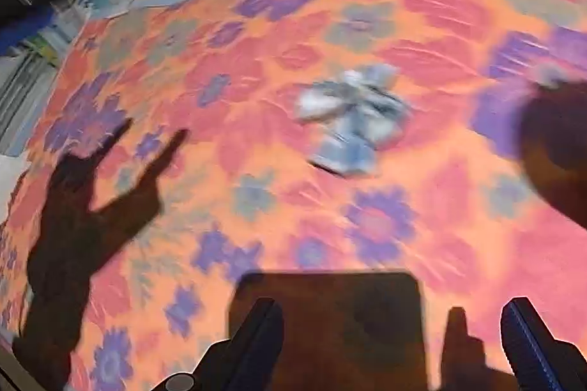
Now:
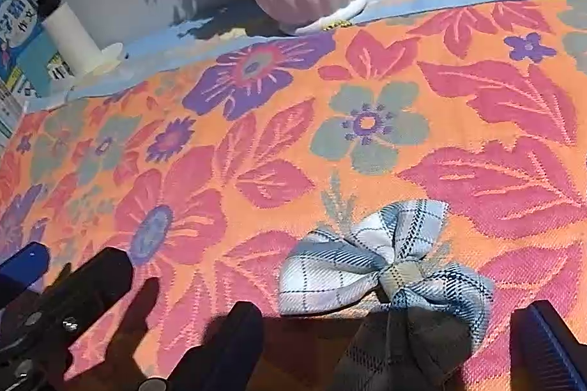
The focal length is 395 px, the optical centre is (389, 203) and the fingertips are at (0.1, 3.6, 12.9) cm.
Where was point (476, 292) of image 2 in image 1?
[401, 104]
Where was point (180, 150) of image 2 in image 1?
[234, 40]
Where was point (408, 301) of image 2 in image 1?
[364, 107]
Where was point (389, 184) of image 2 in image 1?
[367, 57]
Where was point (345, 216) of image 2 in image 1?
[338, 72]
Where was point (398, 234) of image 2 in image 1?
[367, 80]
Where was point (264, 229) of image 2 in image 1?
[289, 81]
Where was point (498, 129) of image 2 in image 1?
[439, 31]
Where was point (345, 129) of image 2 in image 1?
[346, 28]
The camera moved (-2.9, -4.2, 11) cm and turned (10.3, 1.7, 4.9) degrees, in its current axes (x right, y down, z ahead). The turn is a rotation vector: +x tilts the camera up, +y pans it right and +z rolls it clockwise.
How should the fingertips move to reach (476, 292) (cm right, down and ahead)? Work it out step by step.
In image 1: (401, 104)
Lens distortion: small
Corrected for the turn = (401, 104) rotated by (-10.3, -1.7, -4.9) degrees = (384, 177)
Parallax in y = 177 − 292 = -115 px
Pixels from centre = 177 − 203 = -26 px
Depth = (focal length × move down − pixels from centre × move ahead) / parallax = (395 × (-4.2) − (-26) × 11) / (-115) = (-1659 − (-286)) / (-115) = -1373 / (-115) = 11.9 cm
Right of the camera = (x − centre x) × depth / focal length = (476 − 389) × 11.9 / 395 = 2.6 cm
Down from the camera = (y − centre y) × depth / focal length = (292 − 203) × 11.9 / 395 = 2.7 cm
From the fingertips = (right, down, depth) − fingertips = (2.6, 2.7, 11.9) − (0.1, 3.6, 12.9) = (2.5, -0.9, -1.0) cm
Between the fingers? maybe
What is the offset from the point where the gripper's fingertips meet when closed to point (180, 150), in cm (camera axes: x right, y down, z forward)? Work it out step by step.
In image 1: (234, 40)
Lens distortion: too large to triangulate
Depth ≈ 21.5 cm
Right of the camera ≈ -12.8 cm
Down from the camera ≈ -3.2 cm
From the fingertips = (right, down, depth) − fingertips = (-12.8, -3.2, 21.5) − (0.1, 3.6, 12.9) = (-12.9, -6.8, 8.6) cm
Between the fingers? no
